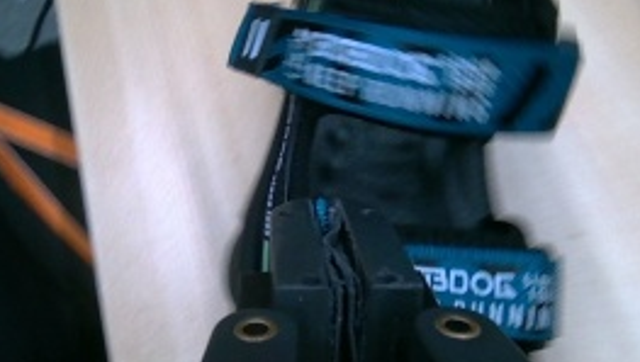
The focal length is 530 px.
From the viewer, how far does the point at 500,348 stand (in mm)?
67

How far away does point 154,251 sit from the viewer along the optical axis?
18.1 cm

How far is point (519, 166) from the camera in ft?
0.62

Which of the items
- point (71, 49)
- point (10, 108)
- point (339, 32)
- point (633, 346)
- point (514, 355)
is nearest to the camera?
point (514, 355)

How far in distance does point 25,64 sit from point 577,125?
30.9 cm

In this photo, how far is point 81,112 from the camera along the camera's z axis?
0.20 metres

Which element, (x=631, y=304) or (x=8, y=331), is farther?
(x=8, y=331)

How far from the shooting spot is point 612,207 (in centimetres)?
18.3

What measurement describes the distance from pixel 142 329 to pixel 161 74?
0.10 m

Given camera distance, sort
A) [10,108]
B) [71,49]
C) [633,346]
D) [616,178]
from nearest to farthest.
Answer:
[633,346] < [616,178] < [71,49] < [10,108]

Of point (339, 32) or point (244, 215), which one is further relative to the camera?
point (244, 215)

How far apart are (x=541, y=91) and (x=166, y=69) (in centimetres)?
14.9

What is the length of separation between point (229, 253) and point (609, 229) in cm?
12.6

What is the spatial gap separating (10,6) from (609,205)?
1.32 m

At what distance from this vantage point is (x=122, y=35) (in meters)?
0.22

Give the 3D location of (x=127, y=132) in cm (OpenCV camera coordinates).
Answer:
(-7.4, -1.9, 20.0)

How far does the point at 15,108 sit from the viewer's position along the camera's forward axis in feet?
0.98

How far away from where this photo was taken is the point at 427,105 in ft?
0.41

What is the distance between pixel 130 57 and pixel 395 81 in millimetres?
134

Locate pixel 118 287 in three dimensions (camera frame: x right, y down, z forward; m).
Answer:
(-0.070, 0.037, 0.176)

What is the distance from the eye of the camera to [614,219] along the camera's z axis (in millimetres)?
181

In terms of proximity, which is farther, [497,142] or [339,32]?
[497,142]

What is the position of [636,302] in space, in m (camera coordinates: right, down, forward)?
(0.098, 0.038, 0.171)
